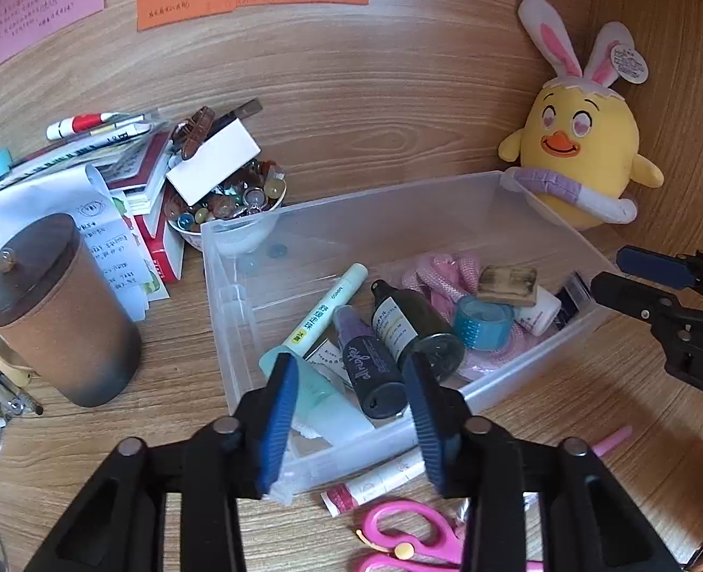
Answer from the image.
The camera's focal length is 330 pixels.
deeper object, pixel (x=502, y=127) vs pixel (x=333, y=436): pixel (x=502, y=127)
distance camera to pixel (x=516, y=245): 27.8 cm
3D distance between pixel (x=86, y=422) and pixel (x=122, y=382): 4.8 cm
